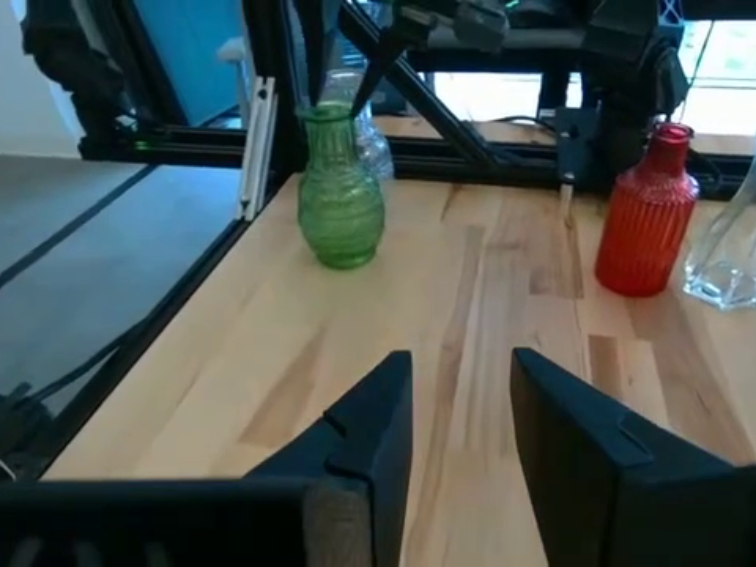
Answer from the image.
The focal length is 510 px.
Q1. Sweeping the gripper from the image's right edge toward its left edge, which object does it meet first, the red bottle at 654,194 or the green vase?
A1. the red bottle

Q2. If the red bottle at 654,194 tows the green vase behind it, which way is the pair heading in the image, right or left?
A2. right

